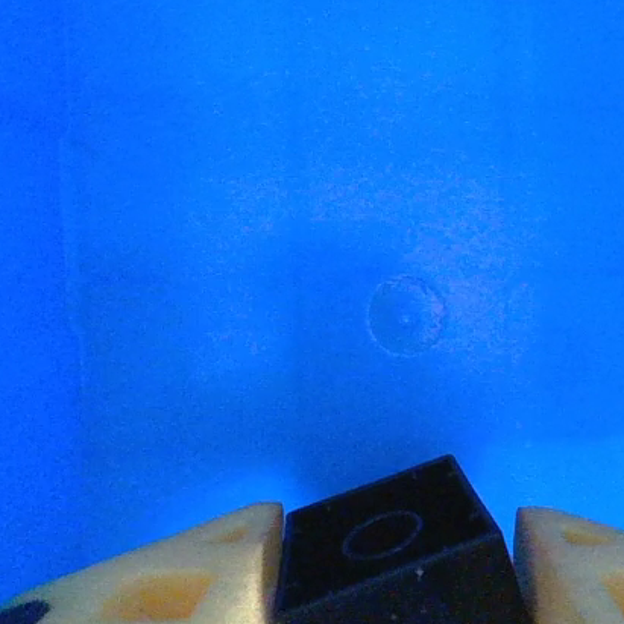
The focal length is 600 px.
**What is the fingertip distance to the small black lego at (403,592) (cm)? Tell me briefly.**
Approximately 2.1 centimeters.

